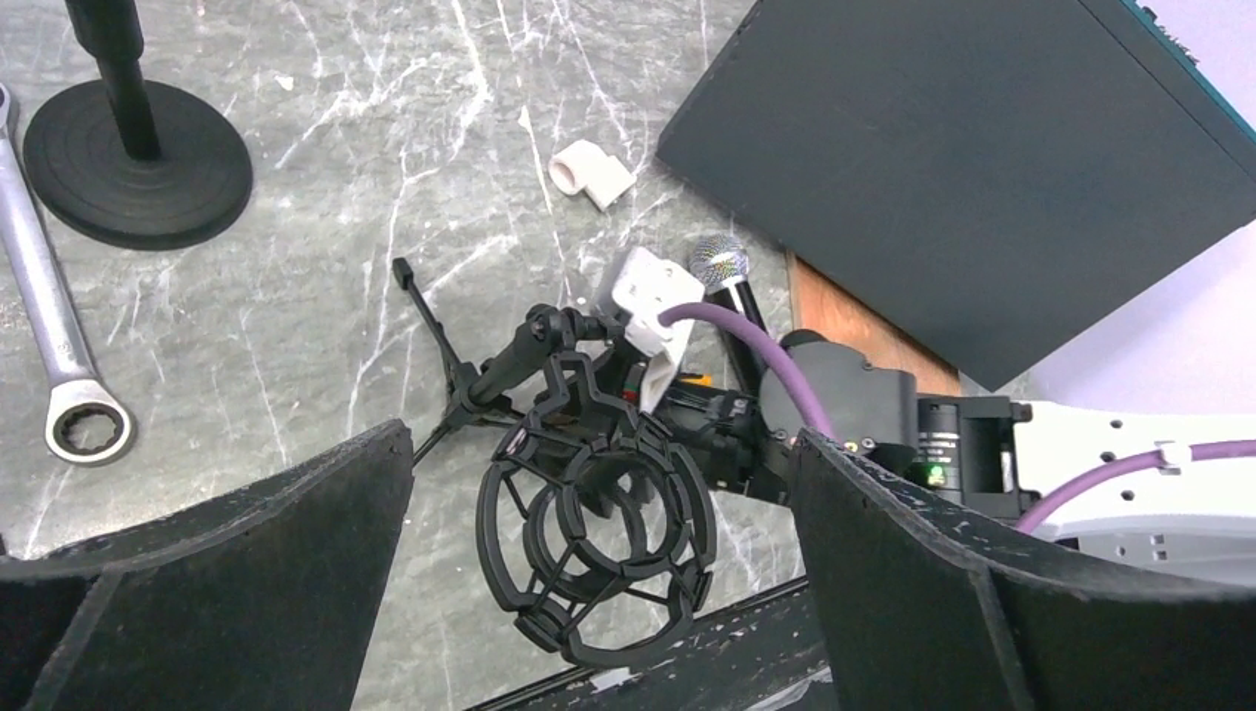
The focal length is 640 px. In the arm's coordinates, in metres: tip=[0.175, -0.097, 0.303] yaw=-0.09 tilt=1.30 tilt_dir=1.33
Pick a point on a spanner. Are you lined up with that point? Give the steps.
Spanner: at (80, 399)
Where the gripper would land if lowered straight down: (388, 540)
Error right in the picture ~ -0.166 m
Error up in the picture ~ 0.060 m
Picture right, in the arm's axes = (cos(yaw), sin(yaw)) = (cos(-0.09), sin(-0.09)) = (0.996, -0.090)
Picture up, in the arm's axes = (-sin(yaw), cos(yaw)) = (0.090, 0.996)
Move = error right * picture right + error up * picture up = -0.166 * (0.996, -0.090) + 0.060 * (0.090, 0.996) = (-0.160, 0.075) m
New position = tip + move = (0.175, -0.097) + (-0.160, 0.075) = (0.015, -0.022) m
Length of the move = sqrt((-0.160)**2 + 0.075**2) = 0.177 m
Lined up (within 0.02 m)? 0.177 >= 0.02, so no
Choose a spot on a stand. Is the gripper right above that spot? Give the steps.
Stand: at (137, 156)
Where the gripper would land if lowered straight down: (388, 540)
Error right in the picture ~ -0.174 m
Error up in the picture ~ 0.202 m
Picture right, in the arm's axes = (cos(yaw), sin(yaw)) = (cos(-0.09), sin(-0.09)) = (0.996, -0.090)
Picture up, in the arm's axes = (-sin(yaw), cos(yaw)) = (0.090, 0.996)
Move = error right * picture right + error up * picture up = -0.174 * (0.996, -0.090) + 0.202 * (0.090, 0.996) = (-0.155, 0.217) m
New position = tip + move = (0.175, -0.097) + (-0.155, 0.217) = (0.020, 0.120) m
Length of the move = sqrt((-0.155)**2 + 0.217**2) = 0.267 m
Lined up (within 0.02 m)? 0.267 >= 0.02, so no
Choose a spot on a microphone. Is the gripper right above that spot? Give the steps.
Microphone: at (717, 262)
Where the gripper would land if lowered straight down: (388, 540)
Error right in the picture ~ 0.220 m
Error up in the picture ~ 0.231 m
Picture right, in the arm's axes = (cos(yaw), sin(yaw)) = (cos(-0.09), sin(-0.09)) = (0.996, -0.090)
Picture up, in the arm's axes = (-sin(yaw), cos(yaw)) = (0.090, 0.996)
Move = error right * picture right + error up * picture up = 0.220 * (0.996, -0.090) + 0.231 * (0.090, 0.996) = (0.240, 0.210) m
New position = tip + move = (0.175, -0.097) + (0.240, 0.210) = (0.415, 0.113) m
Length of the move = sqrt(0.240**2 + 0.210**2) = 0.319 m
Lined up (within 0.02 m)? 0.319 >= 0.02, so no
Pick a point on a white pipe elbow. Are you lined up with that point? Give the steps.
White pipe elbow: at (590, 171)
Where the gripper would land if lowered straight down: (388, 540)
Error right in the picture ~ 0.108 m
Error up in the picture ~ 0.291 m
Picture right, in the arm's axes = (cos(yaw), sin(yaw)) = (cos(-0.09), sin(-0.09)) = (0.996, -0.090)
Picture up, in the arm's axes = (-sin(yaw), cos(yaw)) = (0.090, 0.996)
Move = error right * picture right + error up * picture up = 0.108 * (0.996, -0.090) + 0.291 * (0.090, 0.996) = (0.134, 0.280) m
New position = tip + move = (0.175, -0.097) + (0.134, 0.280) = (0.309, 0.183) m
Length of the move = sqrt(0.134**2 + 0.280**2) = 0.310 m
Lined up (within 0.02 m)? 0.310 >= 0.02, so no
